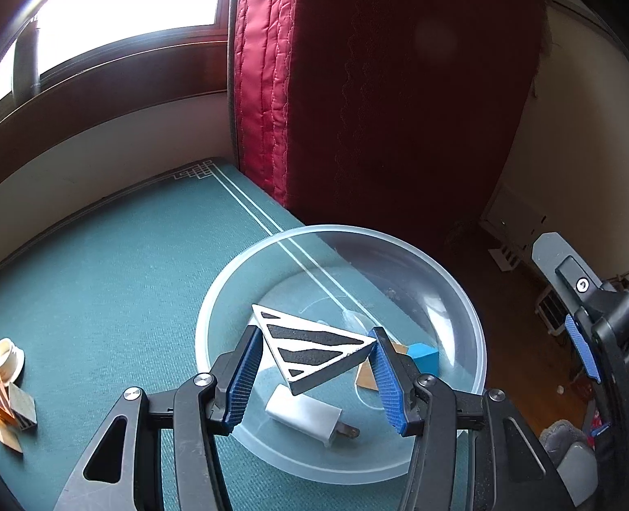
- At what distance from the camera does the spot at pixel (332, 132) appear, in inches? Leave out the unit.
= 11.5
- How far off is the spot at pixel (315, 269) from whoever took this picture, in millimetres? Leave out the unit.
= 255
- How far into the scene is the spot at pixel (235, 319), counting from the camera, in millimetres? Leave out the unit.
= 193
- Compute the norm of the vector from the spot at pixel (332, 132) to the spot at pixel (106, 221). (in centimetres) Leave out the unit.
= 37.1
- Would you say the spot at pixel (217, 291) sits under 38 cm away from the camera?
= yes
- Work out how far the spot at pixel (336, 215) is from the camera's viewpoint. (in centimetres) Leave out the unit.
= 38.7
